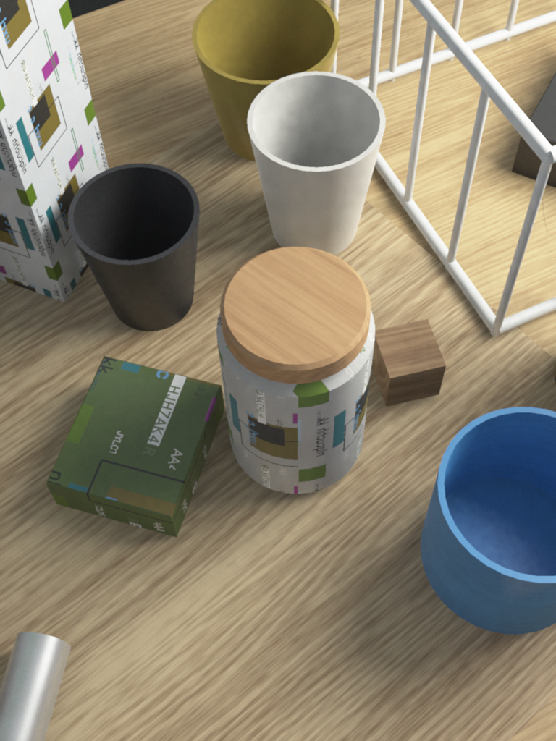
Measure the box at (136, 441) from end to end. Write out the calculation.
Actual span ≈ 8.5 cm
Opposite edges: (108, 517), (163, 370)
Span in the image = √((163 − 108)² + (517 − 370)²) = 157 px
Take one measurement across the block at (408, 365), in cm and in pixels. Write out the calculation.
Actual span ≈ 4.4 cm
Opposite edges: (399, 324), (416, 399)
Span in the image = √((416 − 399)² + (399 − 324)²) = 77 px
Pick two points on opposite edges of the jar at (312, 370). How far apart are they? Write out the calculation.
Actual span ≈ 7.0 cm
Opposite edges: (221, 370), (371, 370)
Span in the image = 371 − 221 = 150 px
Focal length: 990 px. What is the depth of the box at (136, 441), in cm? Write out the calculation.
Distance from the camera = focal length × actual span / span in the image = 990 × 8.5 / 157 = 53.6 cm
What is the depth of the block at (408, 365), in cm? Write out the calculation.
Distance from the camera = focal length × actual span / span in the image = 990 × 4.4 / 77 = 56.6 cm
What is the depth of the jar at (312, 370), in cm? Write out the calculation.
Distance from the camera = focal length × actual span / span in the image = 990 × 7.0 / 150 = 46.2 cm
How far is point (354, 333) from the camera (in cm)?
43.3
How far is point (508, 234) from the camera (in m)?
0.627
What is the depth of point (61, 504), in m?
0.533
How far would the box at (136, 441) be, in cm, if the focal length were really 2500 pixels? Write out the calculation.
Distance from the camera = focal length × actual span / span in the image = 2500 × 8.5 / 157 = 135.4 cm
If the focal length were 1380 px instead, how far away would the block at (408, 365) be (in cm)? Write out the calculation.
Distance from the camera = focal length × actual span / span in the image = 1380 × 4.4 / 77 = 78.9 cm
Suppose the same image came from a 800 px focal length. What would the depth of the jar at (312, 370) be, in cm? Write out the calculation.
Distance from the camera = focal length × actual span / span in the image = 800 × 7.0 / 150 = 37.3 cm
